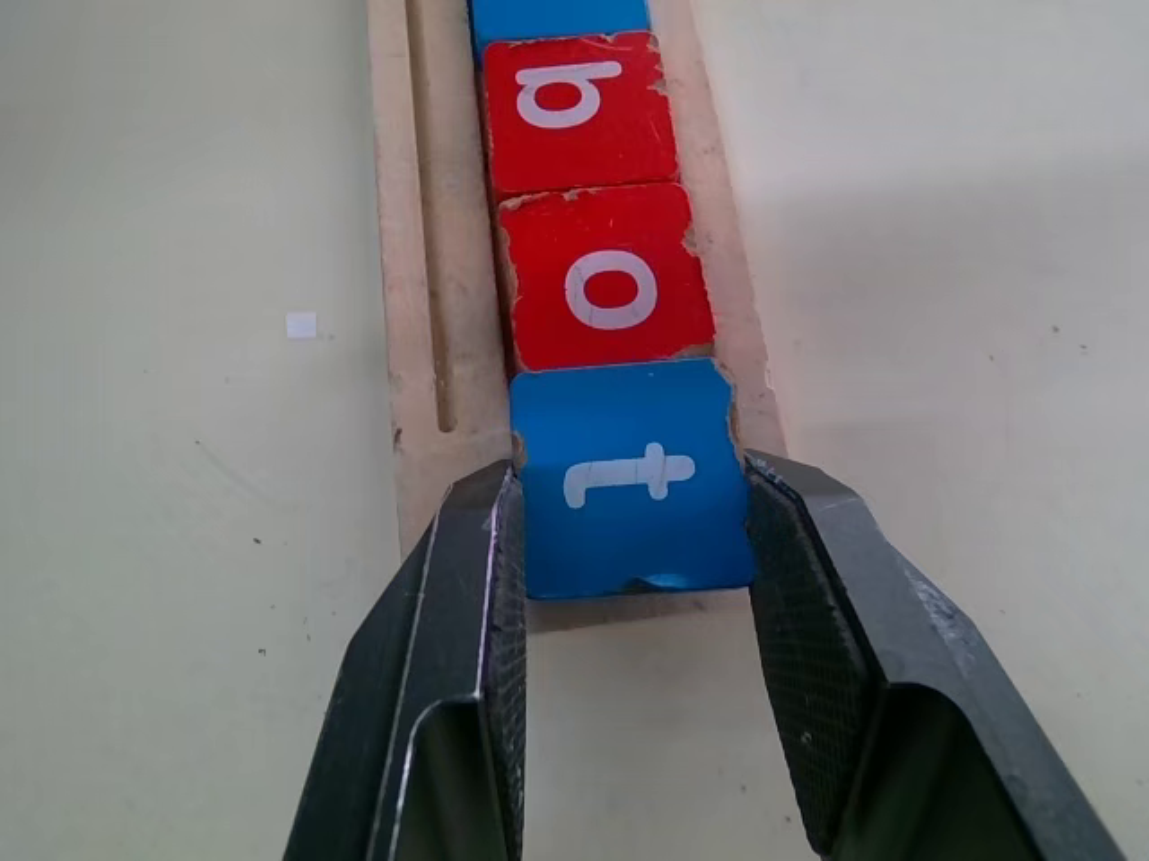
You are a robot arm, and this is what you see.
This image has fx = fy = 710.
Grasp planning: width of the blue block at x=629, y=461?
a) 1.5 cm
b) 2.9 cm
b
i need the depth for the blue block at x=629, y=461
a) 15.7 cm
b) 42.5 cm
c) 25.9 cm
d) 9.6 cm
d
